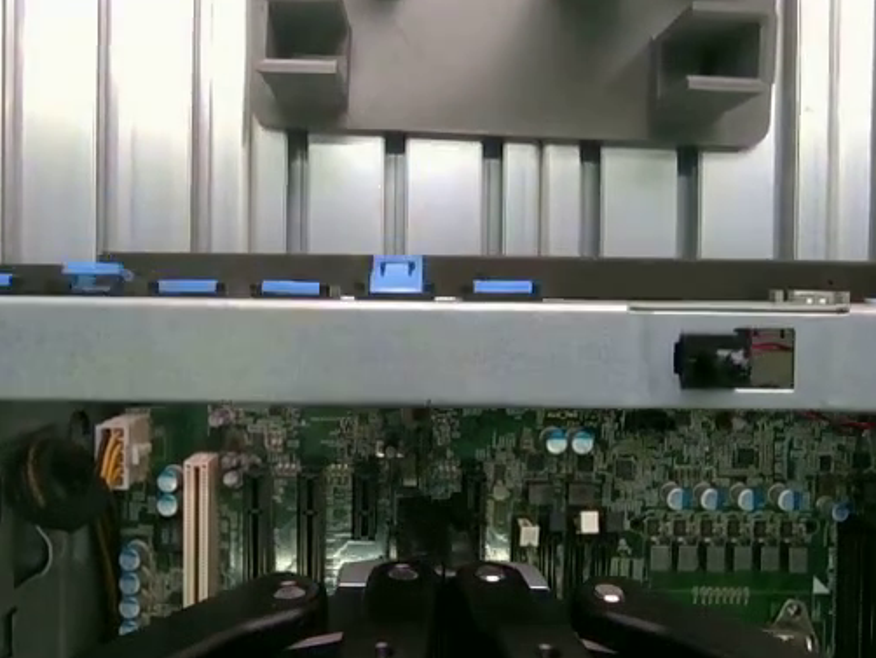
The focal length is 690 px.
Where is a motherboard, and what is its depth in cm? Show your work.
Location: (719, 507)
Opposite edges: (120, 514), (839, 532)
Span in the image = sqrt((839 - 120)^2 + (532 - 514)^2) = 719 px
Actual span: about 27.6 cm
Distance from the camera = focal length * actual span / span in the image = 690 * 27.6 / 719 = 26.5 cm
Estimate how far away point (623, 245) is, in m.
0.280
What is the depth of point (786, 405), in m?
0.112
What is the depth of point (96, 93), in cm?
27.9
